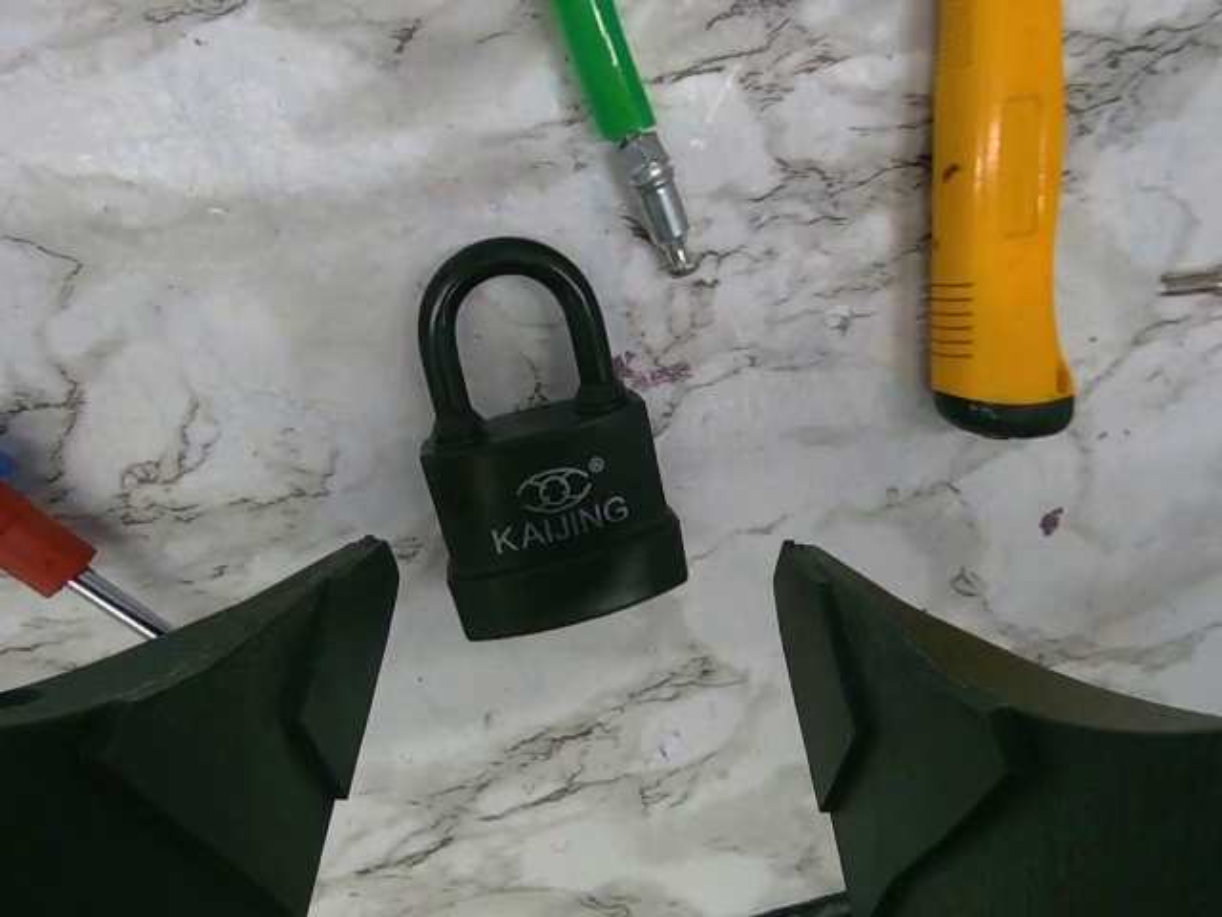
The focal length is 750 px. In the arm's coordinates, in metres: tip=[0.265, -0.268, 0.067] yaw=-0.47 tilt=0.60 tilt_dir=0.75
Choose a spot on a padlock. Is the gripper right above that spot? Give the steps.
Padlock: at (562, 535)
Going straight down, the gripper lands at: (564, 520)
Error right in the image ≈ -0.001 m
Error up in the image ≈ -0.004 m
Image right, in the arm's axes = (cos(yaw), sin(yaw)) = (cos(-0.47), sin(-0.47)) = (0.892, -0.453)
Image up, in the arm's axes = (-sin(yaw), cos(yaw)) = (0.453, 0.892)
Move = error right × image right + error up × image up = -0.001 × (0.892, -0.453) + (-0.004) × (0.453, 0.892) = (-0.003, -0.003) m
Goal = tip + move = (0.265, -0.268) + (-0.003, -0.003) = (0.262, -0.271) m
Distance to move = √((-0.003)² + (-0.003)²) = 0.004 m
Lined up (within 0.02 m)? 0.004 < 0.02, so yes
